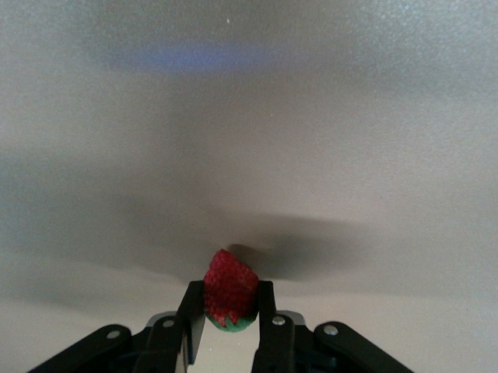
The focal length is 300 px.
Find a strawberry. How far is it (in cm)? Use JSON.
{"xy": [230, 283], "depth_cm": 14.7}
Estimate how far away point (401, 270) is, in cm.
15.3
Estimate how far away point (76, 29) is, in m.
0.11
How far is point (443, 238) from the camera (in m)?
0.14
